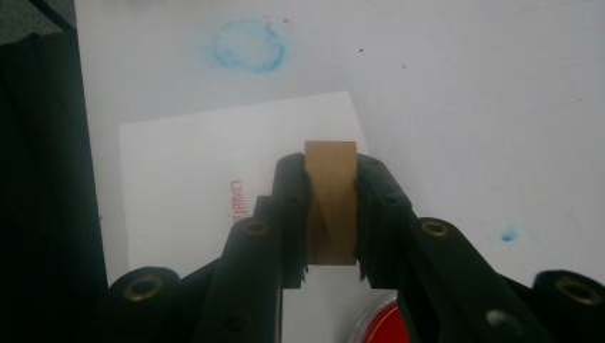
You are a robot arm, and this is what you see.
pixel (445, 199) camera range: 19.4 cm
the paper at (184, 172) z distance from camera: 17.7 cm
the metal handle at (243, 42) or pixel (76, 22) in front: metal handle not visible
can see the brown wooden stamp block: yes
